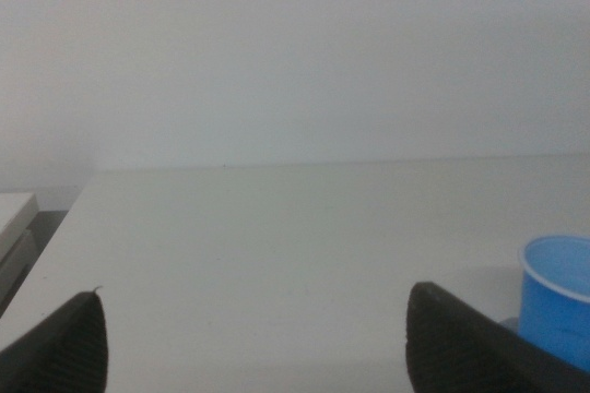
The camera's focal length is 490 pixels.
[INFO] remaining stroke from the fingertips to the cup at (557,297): 13.4 centimetres
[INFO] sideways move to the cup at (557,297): Right by 17.3 centimetres
